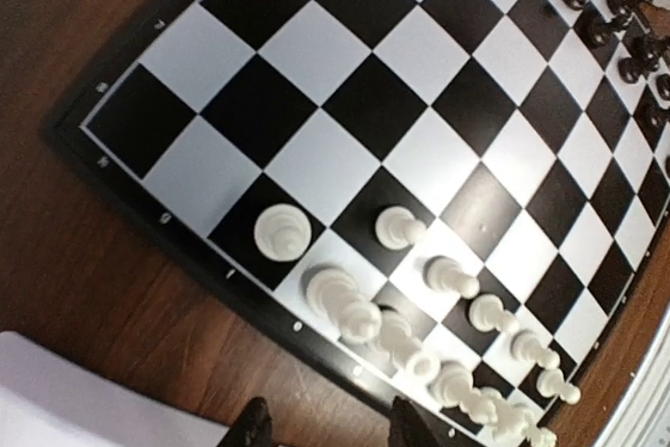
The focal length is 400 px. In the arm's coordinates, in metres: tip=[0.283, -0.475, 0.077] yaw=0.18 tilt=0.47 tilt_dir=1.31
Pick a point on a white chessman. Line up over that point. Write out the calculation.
White chessman: pixel (333, 298)
Spot straight below the gripper: (300, 346)
Error right in the picture ~ 0.011 m
Error up in the picture ~ 0.020 m
Picture right, in the arm's axes = (cos(yaw), sin(yaw)) = (cos(0.18), sin(0.18)) = (0.984, 0.179)
Picture up, in the arm's axes = (-sin(yaw), cos(yaw)) = (-0.179, 0.984)
Move = error right * picture right + error up * picture up = 0.011 * (0.984, 0.179) + 0.020 * (-0.179, 0.984) = (0.007, 0.022) m
New position = tip + move = (0.283, -0.475) + (0.007, 0.022) = (0.290, -0.453) m
Length of the move = sqrt(0.007**2 + 0.022**2) = 0.023 m
Lined up to begin with (within 0.02 m)? 0.023 >= 0.02, so no
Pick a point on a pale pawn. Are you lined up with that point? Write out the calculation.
Pale pawn: pixel (444, 275)
Spot straight below the gripper: (300, 346)
Error right in the picture ~ 0.055 m
Error up in the picture ~ 0.027 m
Picture right, in the arm's axes = (cos(yaw), sin(yaw)) = (cos(0.18), sin(0.18)) = (0.984, 0.179)
Picture up, in the arm's axes = (-sin(yaw), cos(yaw)) = (-0.179, 0.984)
Move = error right * picture right + error up * picture up = 0.055 * (0.984, 0.179) + 0.027 * (-0.179, 0.984) = (0.049, 0.036) m
New position = tip + move = (0.283, -0.475) + (0.049, 0.036) = (0.332, -0.439) m
Length of the move = sqrt(0.049**2 + 0.036**2) = 0.061 m
Lined up (within 0.02 m)? 0.061 >= 0.02, so no
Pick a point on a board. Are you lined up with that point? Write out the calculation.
Board: pixel (352, 65)
Spot straight below the gripper: (300, 346)
Error right in the picture ~ 0.019 m
Error up in the picture ~ 0.107 m
Picture right, in the arm's axes = (cos(yaw), sin(yaw)) = (cos(0.18), sin(0.18)) = (0.984, 0.179)
Picture up, in the arm's axes = (-sin(yaw), cos(yaw)) = (-0.179, 0.984)
Move = error right * picture right + error up * picture up = 0.019 * (0.984, 0.179) + 0.107 * (-0.179, 0.984) = (0.000, 0.109) m
New position = tip + move = (0.283, -0.475) + (0.000, 0.109) = (0.283, -0.366) m
Length of the move = sqrt(0.000**2 + 0.109**2) = 0.109 m
Lined up (within 0.02 m)? 0.109 >= 0.02, so no
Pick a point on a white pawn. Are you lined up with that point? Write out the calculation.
White pawn: pixel (397, 227)
Spot straight below the gripper: (300, 346)
Error right in the picture ~ 0.033 m
Error up in the picture ~ 0.046 m
Picture right, in the arm's axes = (cos(yaw), sin(yaw)) = (cos(0.18), sin(0.18)) = (0.984, 0.179)
Picture up, in the arm's axes = (-sin(yaw), cos(yaw)) = (-0.179, 0.984)
Move = error right * picture right + error up * picture up = 0.033 * (0.984, 0.179) + 0.046 * (-0.179, 0.984) = (0.024, 0.051) m
New position = tip + move = (0.283, -0.475) + (0.024, 0.051) = (0.307, -0.424) m
Length of the move = sqrt(0.024**2 + 0.051**2) = 0.056 m
Lined up (within 0.02 m)? 0.056 >= 0.02, so no
